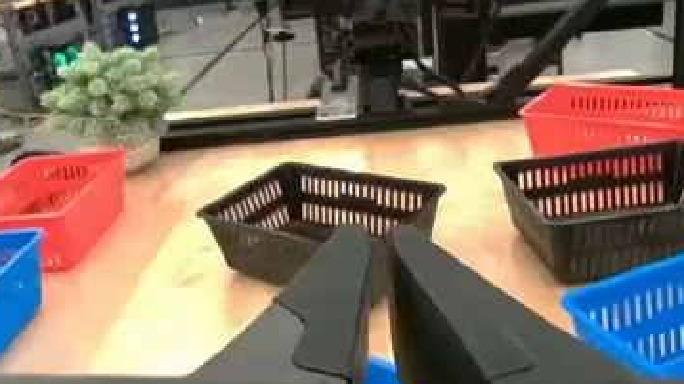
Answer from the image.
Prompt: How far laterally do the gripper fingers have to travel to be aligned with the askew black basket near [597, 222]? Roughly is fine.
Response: Right 17 cm

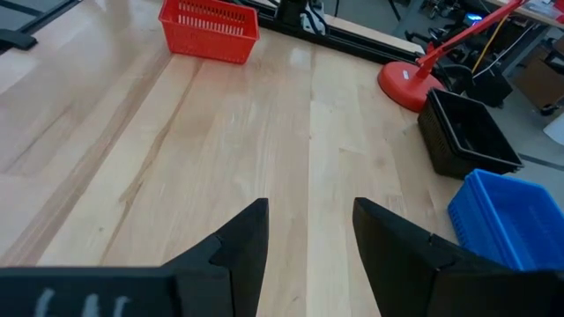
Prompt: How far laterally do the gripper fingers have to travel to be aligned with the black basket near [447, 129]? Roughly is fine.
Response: Right 23 cm

